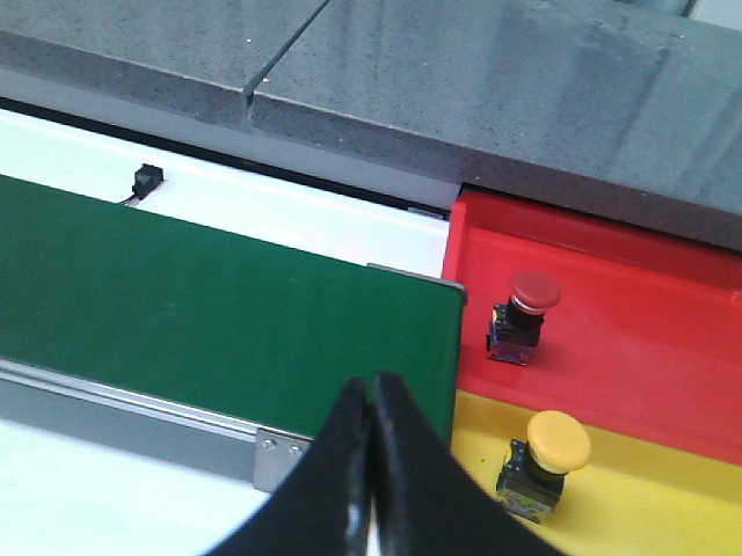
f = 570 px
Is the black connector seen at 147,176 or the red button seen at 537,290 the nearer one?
The red button is nearer.

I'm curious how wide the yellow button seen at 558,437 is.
About 36 mm across.

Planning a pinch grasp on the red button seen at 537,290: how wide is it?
36 mm wide.

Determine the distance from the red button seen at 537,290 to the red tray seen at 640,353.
Best guess: 149 mm.

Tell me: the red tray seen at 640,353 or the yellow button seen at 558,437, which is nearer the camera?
Pretty sure it's the yellow button.

